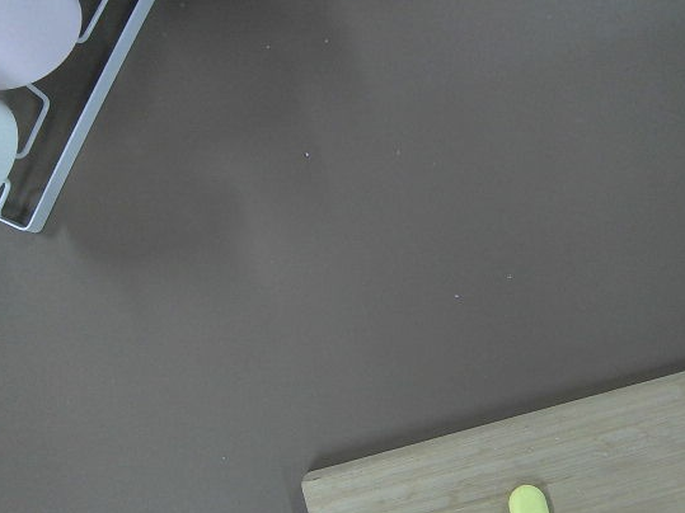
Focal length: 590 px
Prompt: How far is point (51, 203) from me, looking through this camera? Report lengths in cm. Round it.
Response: 40 centimetres

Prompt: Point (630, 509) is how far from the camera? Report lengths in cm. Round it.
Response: 34 centimetres

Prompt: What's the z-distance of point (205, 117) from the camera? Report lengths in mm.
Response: 400 millimetres

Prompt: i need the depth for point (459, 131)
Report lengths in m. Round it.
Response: 0.39 metres

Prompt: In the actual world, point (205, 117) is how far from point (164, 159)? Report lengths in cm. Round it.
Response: 4 centimetres

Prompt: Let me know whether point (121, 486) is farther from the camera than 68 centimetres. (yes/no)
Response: No

